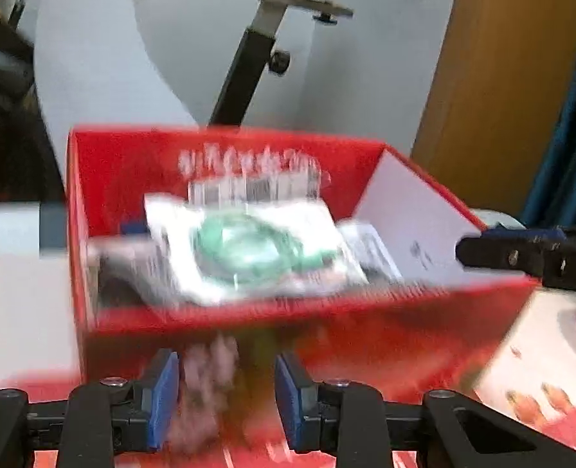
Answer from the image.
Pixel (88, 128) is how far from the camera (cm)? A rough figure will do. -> roughly 35 cm
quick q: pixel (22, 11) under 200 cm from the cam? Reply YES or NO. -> YES
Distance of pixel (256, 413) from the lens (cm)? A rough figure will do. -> roughly 26 cm
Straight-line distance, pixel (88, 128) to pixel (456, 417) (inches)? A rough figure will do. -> roughly 14 in
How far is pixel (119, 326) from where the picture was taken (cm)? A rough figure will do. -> roughly 19 cm
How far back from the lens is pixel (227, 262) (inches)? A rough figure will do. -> roughly 13 in
